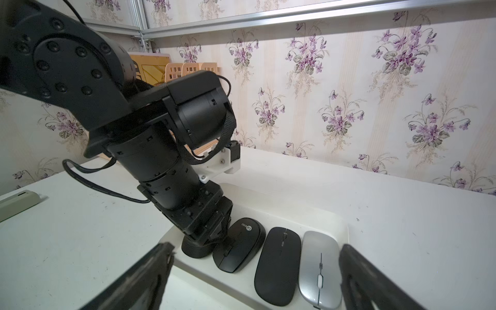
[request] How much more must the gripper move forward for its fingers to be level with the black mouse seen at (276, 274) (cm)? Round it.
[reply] 9 cm
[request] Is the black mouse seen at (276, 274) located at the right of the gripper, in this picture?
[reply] yes
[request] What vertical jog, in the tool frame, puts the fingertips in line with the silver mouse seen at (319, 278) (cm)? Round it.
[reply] 17 cm down
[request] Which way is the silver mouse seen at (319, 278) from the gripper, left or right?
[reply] right
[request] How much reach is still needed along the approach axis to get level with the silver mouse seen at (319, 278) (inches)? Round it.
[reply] 3 in
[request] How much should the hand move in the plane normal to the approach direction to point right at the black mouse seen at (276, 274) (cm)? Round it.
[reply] 4 cm right / 17 cm down
